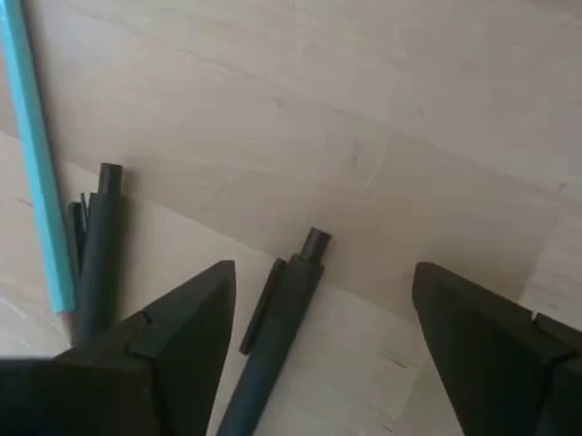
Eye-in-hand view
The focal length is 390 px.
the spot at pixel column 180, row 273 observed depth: 11.4 cm
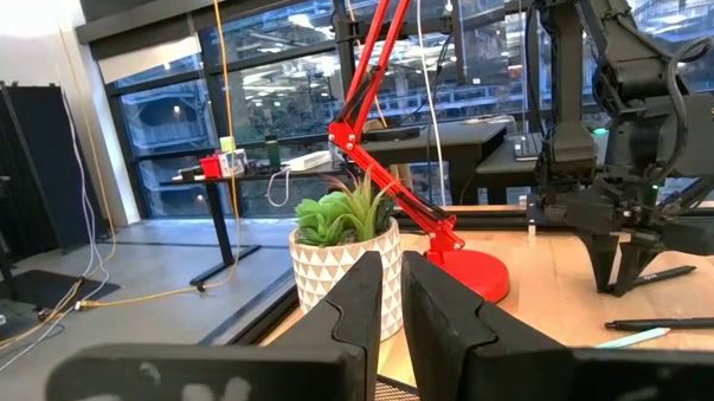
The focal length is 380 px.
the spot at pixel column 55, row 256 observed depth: 365.1 cm
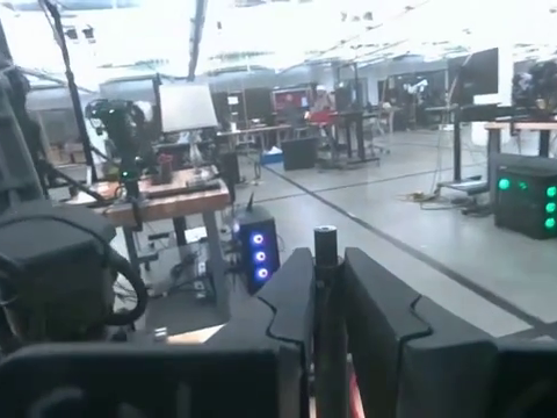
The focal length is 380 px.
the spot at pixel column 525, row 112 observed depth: 331.4 cm
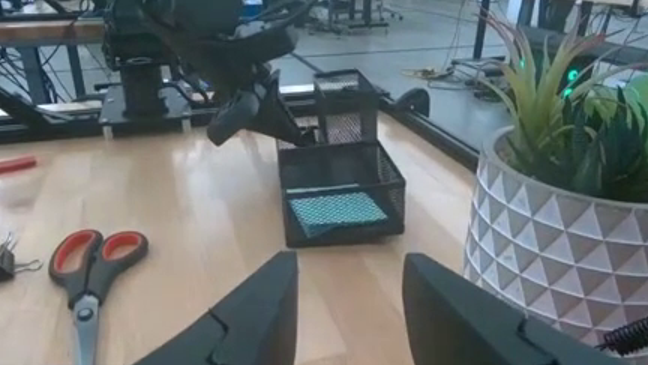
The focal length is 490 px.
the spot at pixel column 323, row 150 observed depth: 49.7 cm
